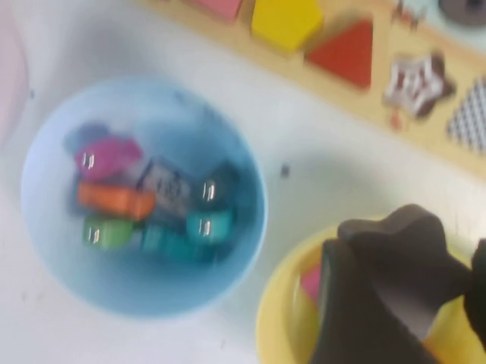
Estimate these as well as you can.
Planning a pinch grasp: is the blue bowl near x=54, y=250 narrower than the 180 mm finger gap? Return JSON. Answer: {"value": true}
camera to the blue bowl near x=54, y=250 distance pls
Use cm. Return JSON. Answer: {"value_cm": 23.2}
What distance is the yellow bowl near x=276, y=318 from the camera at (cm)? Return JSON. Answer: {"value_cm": 24.1}
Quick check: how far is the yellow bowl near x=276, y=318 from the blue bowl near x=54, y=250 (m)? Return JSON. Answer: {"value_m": 0.119}
